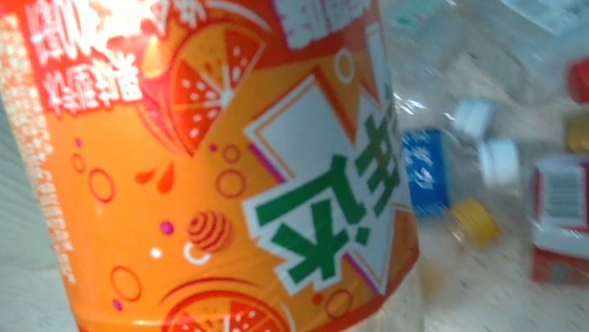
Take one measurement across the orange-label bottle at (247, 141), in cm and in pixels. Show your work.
Physical size ≈ 5.6 cm
Edge pixels: (30, 177), (394, 117)
Apparent size = √((394 − 30)² + (177 − 117)²) = 369 px
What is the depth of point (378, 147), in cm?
6.0
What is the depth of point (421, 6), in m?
0.326
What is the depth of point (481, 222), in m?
0.243
